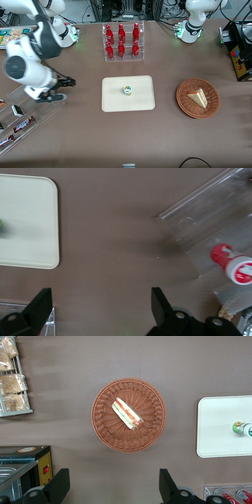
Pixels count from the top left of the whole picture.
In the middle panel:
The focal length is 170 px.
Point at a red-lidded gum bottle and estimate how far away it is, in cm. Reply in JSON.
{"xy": [233, 264], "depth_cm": 31.7}
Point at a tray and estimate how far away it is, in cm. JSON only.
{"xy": [27, 204], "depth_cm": 45.9}
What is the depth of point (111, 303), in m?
0.562
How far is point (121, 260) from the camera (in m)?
0.509
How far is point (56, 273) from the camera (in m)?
0.530
